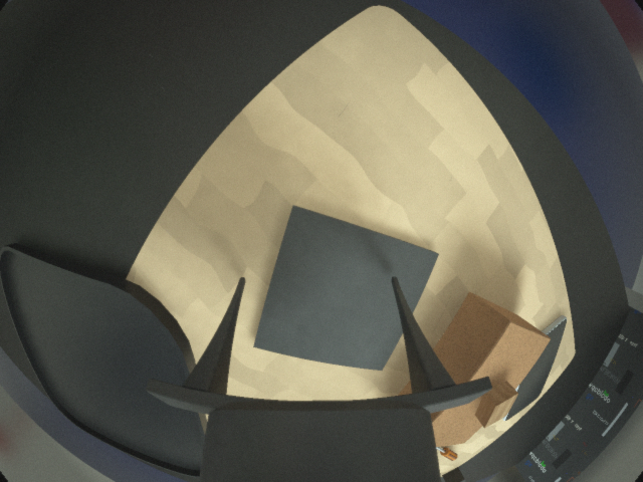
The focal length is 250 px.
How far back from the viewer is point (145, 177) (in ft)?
0.358

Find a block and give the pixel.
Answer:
(495, 404)

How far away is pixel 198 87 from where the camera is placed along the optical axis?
0.333 ft

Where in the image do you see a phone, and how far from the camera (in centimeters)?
(540, 369), 17.8 centimeters

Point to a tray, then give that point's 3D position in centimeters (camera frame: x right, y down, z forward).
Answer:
(104, 355), at (-17.5, 9.3, 12.8)

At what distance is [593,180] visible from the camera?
0.864 metres

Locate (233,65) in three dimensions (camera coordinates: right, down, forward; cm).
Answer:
(-4.6, -9.2, 10.1)

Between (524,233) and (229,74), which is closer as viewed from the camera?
(229,74)

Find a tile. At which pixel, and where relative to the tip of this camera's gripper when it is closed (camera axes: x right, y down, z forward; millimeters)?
[340,291], offset (11, 7, 3)

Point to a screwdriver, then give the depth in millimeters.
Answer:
(447, 453), 190 millimeters

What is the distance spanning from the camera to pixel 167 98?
101 millimetres

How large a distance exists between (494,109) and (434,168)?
0.069 m

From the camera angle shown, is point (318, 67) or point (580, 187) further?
point (580, 187)

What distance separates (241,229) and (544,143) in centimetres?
22.7

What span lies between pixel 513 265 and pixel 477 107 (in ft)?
0.379

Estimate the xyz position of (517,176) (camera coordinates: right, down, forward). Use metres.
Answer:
(0.137, -0.045, 0.129)

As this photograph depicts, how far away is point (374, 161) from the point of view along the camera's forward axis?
0.119 m

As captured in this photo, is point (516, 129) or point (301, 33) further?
point (516, 129)

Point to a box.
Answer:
(479, 355)

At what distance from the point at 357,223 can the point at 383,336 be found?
7.1 centimetres

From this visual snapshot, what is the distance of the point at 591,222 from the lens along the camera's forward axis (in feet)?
0.495

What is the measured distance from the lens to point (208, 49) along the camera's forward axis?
0.316ft

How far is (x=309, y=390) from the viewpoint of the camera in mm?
150
